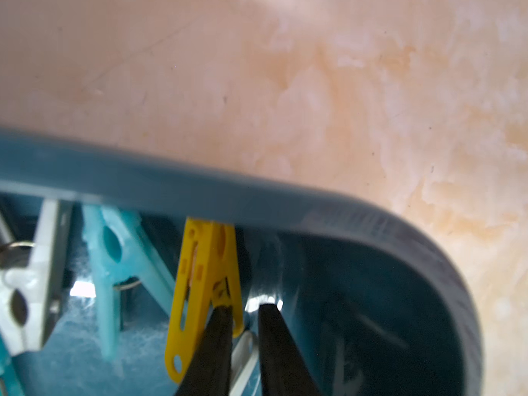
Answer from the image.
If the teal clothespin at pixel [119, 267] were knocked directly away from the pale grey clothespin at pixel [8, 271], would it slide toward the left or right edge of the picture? right
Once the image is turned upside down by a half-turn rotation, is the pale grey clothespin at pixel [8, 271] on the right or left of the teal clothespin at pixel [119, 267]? right
